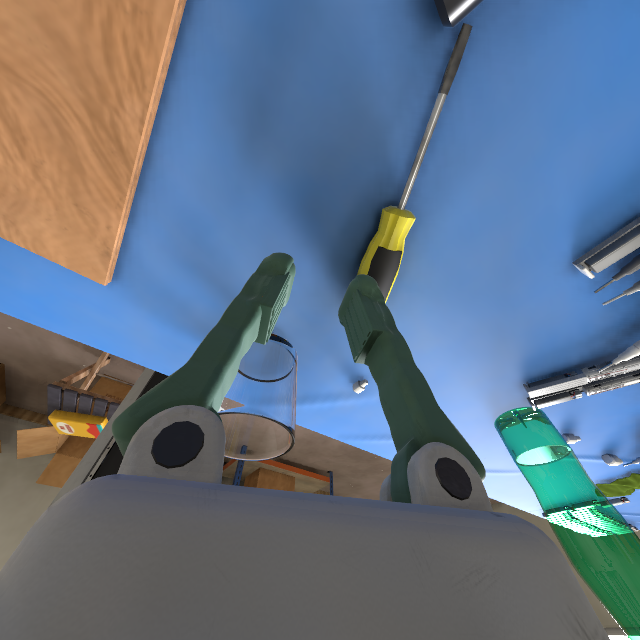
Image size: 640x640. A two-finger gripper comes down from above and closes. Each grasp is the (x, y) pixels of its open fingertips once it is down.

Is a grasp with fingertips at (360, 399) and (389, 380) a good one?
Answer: No

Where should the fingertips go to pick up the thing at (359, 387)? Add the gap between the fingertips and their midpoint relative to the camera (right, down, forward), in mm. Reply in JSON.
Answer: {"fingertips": [[351, 376], [368, 387]], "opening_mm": 30, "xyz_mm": [48, 73, 299]}

